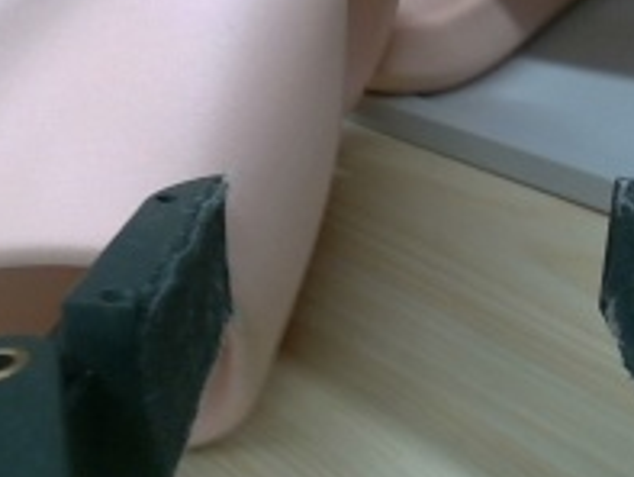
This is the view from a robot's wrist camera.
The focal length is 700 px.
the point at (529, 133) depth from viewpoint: 8.4 inches
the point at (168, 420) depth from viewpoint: 3.0 inches
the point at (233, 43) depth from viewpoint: 5.9 inches
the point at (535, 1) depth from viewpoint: 9.6 inches
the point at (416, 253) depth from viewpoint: 7.9 inches
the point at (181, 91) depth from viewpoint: 5.5 inches
